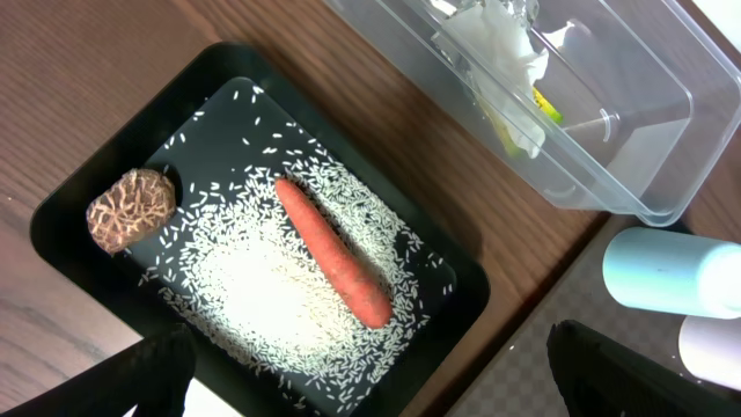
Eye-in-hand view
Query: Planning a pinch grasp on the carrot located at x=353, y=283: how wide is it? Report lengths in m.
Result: 0.023 m wide.
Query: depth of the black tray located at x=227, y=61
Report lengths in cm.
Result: Roughly 27.0 cm from the viewpoint.
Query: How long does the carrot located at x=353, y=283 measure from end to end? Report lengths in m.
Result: Estimated 0.136 m.
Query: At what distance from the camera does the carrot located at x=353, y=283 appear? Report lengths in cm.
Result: Depth: 27.7 cm.
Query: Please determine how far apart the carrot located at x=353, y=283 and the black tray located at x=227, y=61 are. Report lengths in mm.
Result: Around 185 mm.
